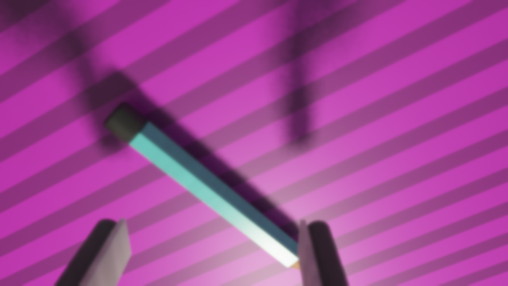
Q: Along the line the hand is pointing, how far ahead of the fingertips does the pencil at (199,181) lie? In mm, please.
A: 9 mm
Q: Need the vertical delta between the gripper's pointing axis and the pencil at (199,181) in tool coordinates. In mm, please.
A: up: 12 mm
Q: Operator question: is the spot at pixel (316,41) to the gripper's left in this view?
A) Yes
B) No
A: B
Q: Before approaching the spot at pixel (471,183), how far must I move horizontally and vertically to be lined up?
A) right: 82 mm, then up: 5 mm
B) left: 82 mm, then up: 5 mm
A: A
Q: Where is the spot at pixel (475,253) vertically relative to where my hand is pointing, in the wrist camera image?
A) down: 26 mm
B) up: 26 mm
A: A
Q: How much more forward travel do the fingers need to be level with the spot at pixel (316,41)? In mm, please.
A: 18 mm
